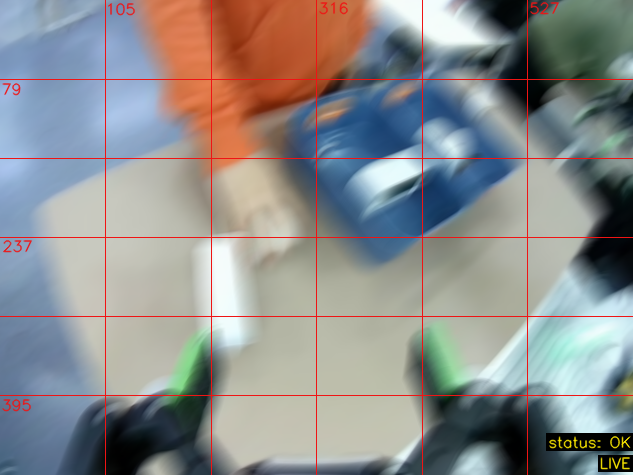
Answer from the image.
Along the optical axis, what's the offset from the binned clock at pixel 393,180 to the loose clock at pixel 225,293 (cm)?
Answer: -12.8 centimetres
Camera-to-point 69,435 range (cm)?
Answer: 94.8 centimetres
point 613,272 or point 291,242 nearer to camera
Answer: Point 291,242
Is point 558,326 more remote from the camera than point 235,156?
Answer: Yes
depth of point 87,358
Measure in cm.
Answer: 38.6 centimetres
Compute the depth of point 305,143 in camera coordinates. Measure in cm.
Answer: 52.5 centimetres
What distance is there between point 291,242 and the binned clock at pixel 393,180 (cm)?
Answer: 18.4 centimetres
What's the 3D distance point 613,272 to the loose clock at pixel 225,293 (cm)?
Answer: 265.5 centimetres
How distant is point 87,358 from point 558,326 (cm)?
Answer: 101.3 centimetres
